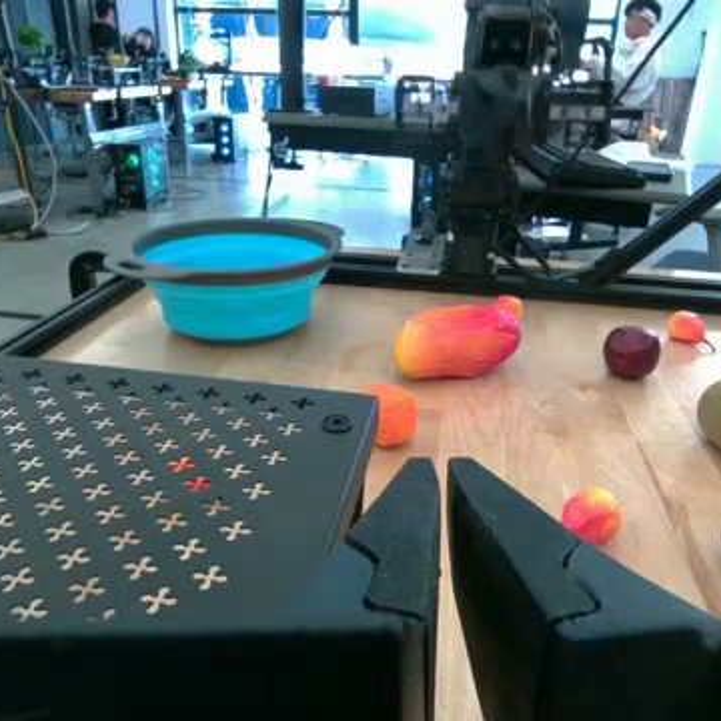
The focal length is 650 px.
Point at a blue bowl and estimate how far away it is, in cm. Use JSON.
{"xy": [217, 297], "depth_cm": 54.6}
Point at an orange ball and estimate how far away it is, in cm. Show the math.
Pixel: (399, 409)
Edge pixels: (388, 386), (401, 442)
Apparent span = √((401 − 388)² + (442 − 386)²) = 57 px
Real span ≈ 4.0 cm
Depth = focal length × real span ÷ apparent span = 650 × 4.0 ÷ 57 = 45.6 cm
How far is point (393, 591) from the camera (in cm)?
6.3
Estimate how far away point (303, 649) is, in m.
0.035
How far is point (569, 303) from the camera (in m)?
0.735
